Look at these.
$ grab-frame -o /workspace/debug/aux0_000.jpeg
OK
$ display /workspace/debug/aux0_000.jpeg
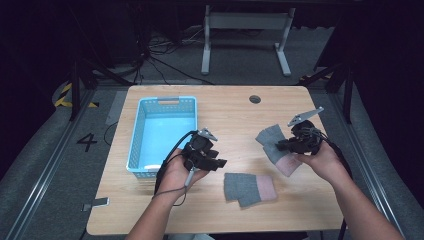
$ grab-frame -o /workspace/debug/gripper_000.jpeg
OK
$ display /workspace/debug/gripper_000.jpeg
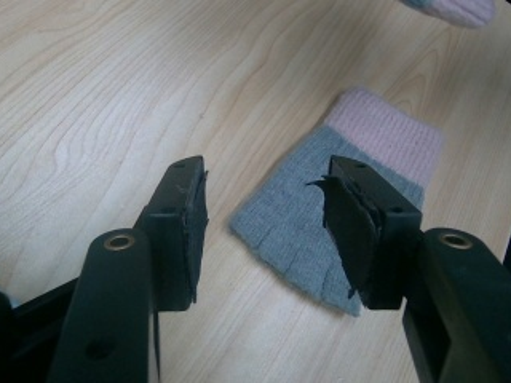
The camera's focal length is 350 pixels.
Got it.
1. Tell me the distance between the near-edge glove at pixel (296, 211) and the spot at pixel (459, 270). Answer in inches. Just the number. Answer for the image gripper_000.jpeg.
5.9
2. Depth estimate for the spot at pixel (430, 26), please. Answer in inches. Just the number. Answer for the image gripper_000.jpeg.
13.1
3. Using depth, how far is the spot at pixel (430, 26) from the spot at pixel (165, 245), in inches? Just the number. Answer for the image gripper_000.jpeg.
14.1
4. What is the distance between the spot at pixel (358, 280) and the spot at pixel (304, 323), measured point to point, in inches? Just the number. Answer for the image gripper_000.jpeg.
4.9
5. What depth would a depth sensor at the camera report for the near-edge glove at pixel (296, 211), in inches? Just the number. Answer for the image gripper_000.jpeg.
8.5
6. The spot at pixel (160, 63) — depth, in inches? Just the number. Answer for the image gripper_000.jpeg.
9.5
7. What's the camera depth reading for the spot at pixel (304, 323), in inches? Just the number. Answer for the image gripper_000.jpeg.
8.0
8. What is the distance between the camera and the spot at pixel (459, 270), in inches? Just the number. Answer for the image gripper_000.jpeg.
2.6
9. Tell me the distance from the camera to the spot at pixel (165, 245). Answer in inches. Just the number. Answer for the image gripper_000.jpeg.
3.1
